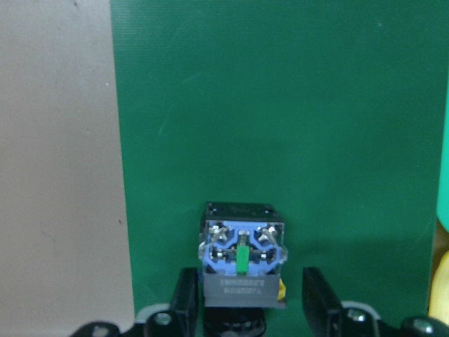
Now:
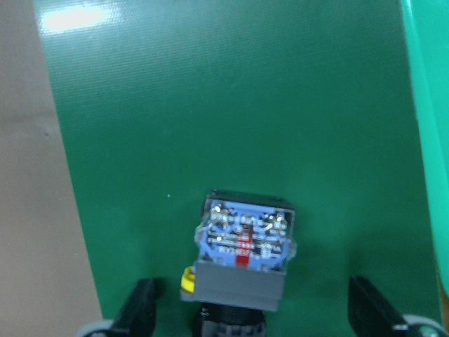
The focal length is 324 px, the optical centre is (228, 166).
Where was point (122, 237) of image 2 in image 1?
[151, 87]
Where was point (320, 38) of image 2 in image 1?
out of view
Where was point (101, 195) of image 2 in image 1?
[137, 40]
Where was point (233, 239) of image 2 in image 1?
moved
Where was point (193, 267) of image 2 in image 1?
moved
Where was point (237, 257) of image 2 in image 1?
moved
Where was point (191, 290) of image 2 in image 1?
moved
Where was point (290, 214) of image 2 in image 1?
moved
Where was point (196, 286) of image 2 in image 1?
moved
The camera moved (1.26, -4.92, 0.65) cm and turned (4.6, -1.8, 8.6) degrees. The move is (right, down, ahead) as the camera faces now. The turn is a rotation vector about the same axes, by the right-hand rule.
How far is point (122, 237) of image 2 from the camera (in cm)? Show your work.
Same point in image 1: (151, 87)
Lens distortion: small
With the camera's turn undone = (151, 87) rotated by (-4.6, 1.8, -8.6) degrees = (154, 126)
Shift in y = 126 - 237 = -111 px
Pixels from centre = 126 - 166 = -40 px
Depth = (focal length * move down - pixels from centre * move ahead) / shift = (324 * (-4.92) - (-40) * 0.65) / (-111) = (-1594.08 - (-26)) / (-111) = -1568.08 / (-111) = 14.1 cm
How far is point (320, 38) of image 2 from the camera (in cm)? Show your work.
Same point in image 1: out of view, so can't triangulate
Estimated depth ~ 13.2 cm
